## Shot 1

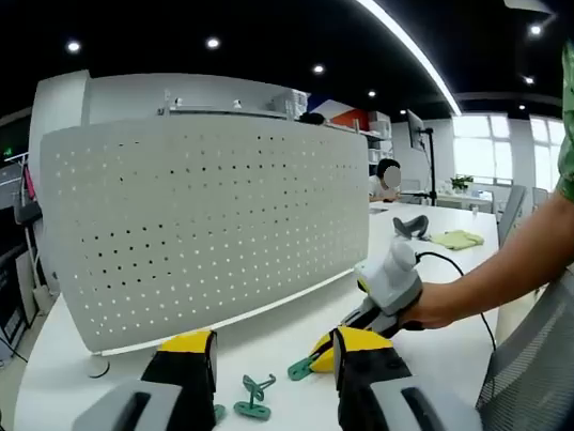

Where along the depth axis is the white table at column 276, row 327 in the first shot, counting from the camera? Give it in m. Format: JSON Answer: {"value_m": 0.368}
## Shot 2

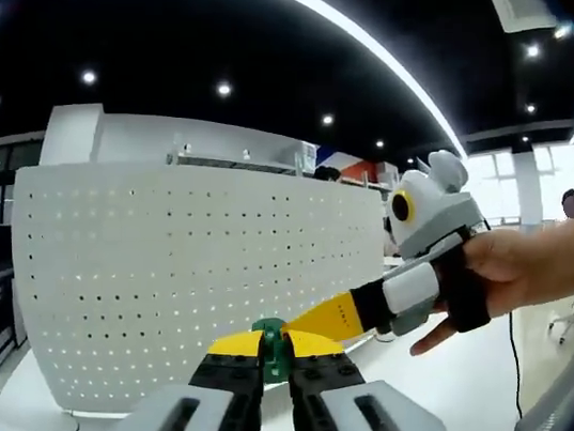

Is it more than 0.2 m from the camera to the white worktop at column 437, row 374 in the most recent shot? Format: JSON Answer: {"value": true}
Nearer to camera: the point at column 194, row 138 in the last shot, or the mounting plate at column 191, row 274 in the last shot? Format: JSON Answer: {"value": "mounting plate at column 191, row 274 in the last shot"}
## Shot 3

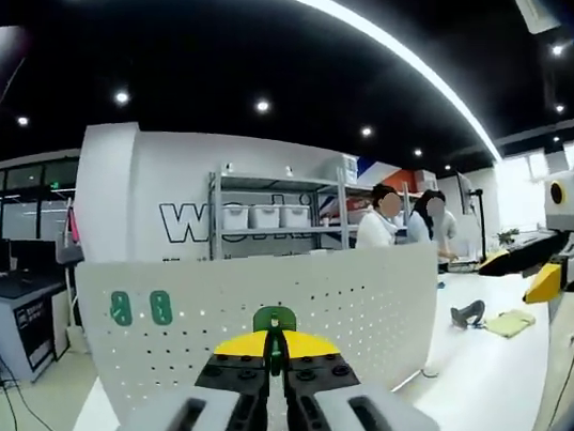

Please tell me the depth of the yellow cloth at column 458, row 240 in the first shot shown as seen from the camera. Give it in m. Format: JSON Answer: {"value_m": 0.725}
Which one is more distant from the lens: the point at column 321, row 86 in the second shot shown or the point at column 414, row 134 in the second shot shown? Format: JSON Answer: {"value": "point at column 414, row 134 in the second shot shown"}
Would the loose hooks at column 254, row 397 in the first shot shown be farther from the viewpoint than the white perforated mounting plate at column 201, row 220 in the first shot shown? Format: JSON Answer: {"value": false}
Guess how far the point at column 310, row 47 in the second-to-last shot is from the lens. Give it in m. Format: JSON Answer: {"value_m": 1.969}
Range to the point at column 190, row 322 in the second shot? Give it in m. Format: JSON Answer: {"value_m": 0.256}
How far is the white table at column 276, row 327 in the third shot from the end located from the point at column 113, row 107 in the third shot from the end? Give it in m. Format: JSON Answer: {"value_m": 2.899}
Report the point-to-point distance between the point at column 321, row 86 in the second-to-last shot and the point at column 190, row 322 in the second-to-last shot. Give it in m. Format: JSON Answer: {"value_m": 3.095}
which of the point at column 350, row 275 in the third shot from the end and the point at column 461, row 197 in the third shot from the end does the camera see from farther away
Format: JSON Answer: {"value": "point at column 461, row 197 in the third shot from the end"}
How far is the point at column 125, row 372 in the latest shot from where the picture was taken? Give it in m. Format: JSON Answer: {"value_m": 0.182}
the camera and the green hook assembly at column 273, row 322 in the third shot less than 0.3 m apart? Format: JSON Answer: {"value": true}
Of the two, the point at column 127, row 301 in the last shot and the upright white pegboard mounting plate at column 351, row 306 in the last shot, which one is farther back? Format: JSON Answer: {"value": "upright white pegboard mounting plate at column 351, row 306 in the last shot"}
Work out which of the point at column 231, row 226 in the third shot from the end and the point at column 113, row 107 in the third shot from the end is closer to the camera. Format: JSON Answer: {"value": "point at column 231, row 226 in the third shot from the end"}
